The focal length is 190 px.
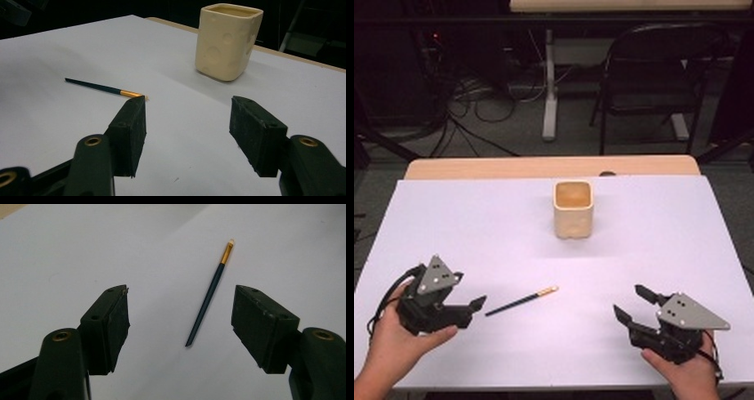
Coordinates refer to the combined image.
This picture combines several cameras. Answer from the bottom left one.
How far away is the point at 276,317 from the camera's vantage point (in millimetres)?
75

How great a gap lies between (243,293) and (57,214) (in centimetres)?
33.8

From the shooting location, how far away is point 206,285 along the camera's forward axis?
0.761 feet

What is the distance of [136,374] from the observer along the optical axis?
192mm

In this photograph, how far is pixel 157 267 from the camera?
0.814 ft

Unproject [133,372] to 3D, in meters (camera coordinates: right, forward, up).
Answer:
(-0.039, 0.193, -0.070)

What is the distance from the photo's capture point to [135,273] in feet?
0.811

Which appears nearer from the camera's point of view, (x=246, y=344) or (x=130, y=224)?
(x=246, y=344)

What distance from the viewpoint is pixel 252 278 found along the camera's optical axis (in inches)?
9.16

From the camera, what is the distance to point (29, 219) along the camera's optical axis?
1.014ft

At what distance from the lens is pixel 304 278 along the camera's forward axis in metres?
0.228

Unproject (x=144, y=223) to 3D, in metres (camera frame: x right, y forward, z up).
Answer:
(-0.043, 0.286, 0.118)

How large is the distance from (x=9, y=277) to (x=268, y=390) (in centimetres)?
34.1

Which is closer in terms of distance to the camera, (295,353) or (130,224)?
(295,353)

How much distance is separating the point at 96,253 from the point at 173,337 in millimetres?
162

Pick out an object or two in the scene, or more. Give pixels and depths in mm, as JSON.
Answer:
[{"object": "brush", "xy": [209, 295], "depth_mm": 221}]

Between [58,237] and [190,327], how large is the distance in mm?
242

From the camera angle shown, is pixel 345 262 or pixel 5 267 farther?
pixel 5 267
